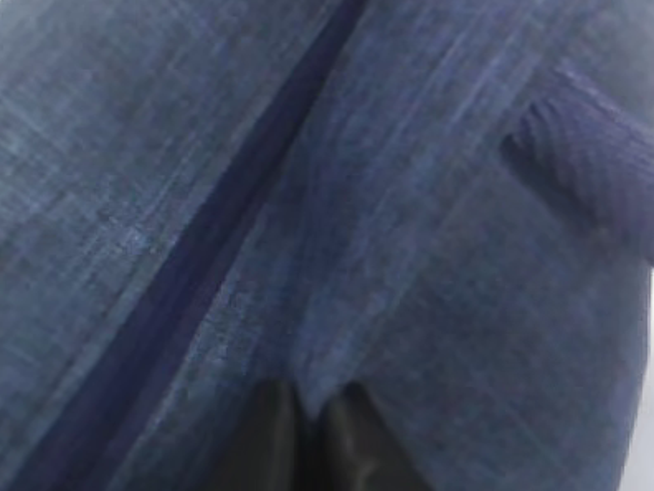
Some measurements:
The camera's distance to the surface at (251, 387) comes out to 12.0 cm.
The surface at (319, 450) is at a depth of 10.0 cm.
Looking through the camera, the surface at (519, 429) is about 13.1 cm away.
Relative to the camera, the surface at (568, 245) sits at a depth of 13.3 cm.
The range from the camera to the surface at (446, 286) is 12.1 cm.
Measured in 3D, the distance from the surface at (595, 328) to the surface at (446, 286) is 3.2 cm.
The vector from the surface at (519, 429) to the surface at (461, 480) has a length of 1.3 cm.
